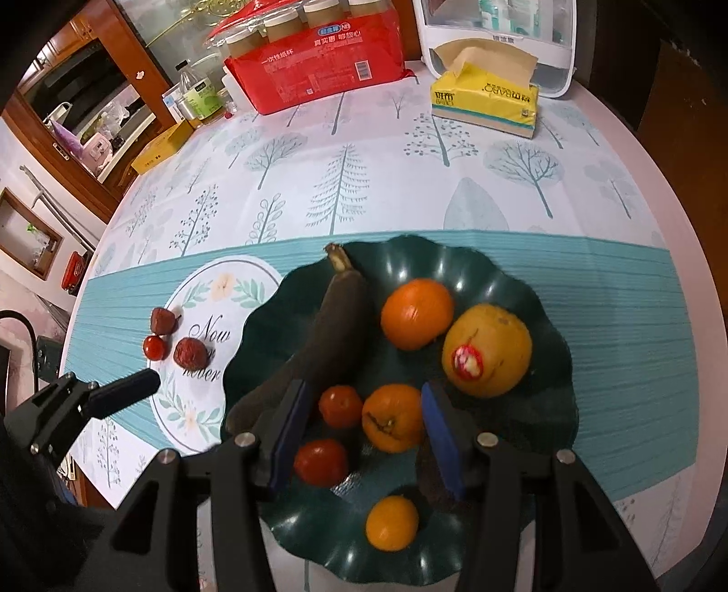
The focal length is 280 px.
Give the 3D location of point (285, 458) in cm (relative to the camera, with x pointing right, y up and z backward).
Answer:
(-2.5, -4.7, -7.8)

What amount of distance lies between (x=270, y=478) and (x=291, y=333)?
13.8cm

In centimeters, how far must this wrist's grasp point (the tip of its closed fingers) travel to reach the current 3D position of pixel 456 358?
4.8

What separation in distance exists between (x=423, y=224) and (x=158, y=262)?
34.4 cm

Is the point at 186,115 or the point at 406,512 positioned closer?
the point at 406,512

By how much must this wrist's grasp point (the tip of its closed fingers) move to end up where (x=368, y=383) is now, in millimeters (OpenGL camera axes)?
(1, -10, -50)

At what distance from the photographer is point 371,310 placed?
0.184 meters

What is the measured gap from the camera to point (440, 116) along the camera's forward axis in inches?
11.17

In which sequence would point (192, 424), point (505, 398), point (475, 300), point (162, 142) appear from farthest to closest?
1. point (162, 142)
2. point (192, 424)
3. point (475, 300)
4. point (505, 398)

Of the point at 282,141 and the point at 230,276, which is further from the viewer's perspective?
the point at 282,141

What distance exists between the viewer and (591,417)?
139 millimetres

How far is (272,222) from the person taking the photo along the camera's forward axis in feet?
0.880

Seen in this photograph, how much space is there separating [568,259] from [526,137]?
178 millimetres

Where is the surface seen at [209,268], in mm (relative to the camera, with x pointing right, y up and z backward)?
(-169, 49, -267)

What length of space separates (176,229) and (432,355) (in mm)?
375

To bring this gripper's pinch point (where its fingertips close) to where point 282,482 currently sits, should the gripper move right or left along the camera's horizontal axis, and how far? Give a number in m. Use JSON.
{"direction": "left", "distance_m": 0.026}

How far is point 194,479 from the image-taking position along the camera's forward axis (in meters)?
0.061

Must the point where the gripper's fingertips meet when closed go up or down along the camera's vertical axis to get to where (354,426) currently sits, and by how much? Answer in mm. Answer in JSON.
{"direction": "down", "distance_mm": 35}

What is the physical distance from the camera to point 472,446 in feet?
0.243

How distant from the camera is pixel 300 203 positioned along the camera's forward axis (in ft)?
0.886

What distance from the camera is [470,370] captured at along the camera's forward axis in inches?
5.12

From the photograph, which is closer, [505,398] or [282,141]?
[505,398]

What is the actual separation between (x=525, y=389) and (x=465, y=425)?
0.088 metres

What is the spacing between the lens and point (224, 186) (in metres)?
0.325

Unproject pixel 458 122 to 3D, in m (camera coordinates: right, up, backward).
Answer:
(0.118, 0.240, -0.276)

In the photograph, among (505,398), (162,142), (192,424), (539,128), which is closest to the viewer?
(505,398)

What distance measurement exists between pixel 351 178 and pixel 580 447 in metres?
0.317
